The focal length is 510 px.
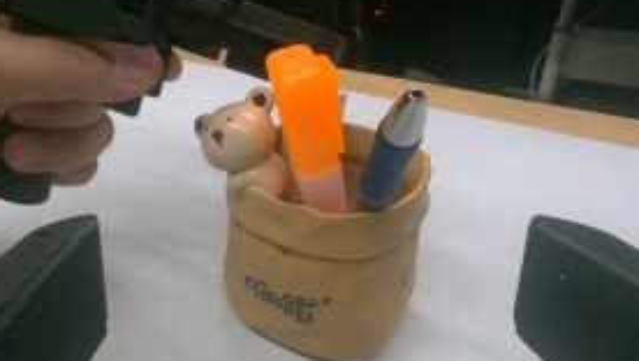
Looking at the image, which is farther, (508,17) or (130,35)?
(508,17)

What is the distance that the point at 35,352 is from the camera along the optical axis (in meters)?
0.064

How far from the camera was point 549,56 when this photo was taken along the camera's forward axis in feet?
5.296

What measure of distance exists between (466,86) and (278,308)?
6.038ft

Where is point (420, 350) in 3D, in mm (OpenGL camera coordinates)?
(42, -72, -215)

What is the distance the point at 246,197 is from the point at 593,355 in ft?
0.400

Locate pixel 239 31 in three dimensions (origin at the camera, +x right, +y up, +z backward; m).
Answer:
(-0.028, 0.051, -0.175)

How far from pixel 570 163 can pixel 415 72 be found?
1.809 m

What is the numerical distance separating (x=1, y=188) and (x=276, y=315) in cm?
13.1

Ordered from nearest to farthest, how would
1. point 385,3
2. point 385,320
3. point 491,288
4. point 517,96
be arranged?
point 385,320, point 491,288, point 517,96, point 385,3

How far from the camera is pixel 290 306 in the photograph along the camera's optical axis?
0.633 ft

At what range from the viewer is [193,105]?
0.443 metres

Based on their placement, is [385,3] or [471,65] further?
[385,3]

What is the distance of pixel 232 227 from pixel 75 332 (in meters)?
0.123

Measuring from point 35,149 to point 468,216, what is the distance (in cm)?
22.9

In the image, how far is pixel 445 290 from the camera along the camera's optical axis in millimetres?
248

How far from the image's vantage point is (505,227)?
290 millimetres

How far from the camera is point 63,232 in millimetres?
81

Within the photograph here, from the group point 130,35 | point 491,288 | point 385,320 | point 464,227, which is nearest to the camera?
point 130,35

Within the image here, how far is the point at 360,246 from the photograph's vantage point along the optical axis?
0.567 feet

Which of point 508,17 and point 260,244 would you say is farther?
point 508,17

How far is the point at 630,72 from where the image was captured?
1589 millimetres

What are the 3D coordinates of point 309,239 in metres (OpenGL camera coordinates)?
(-0.004, -0.021, -0.174)
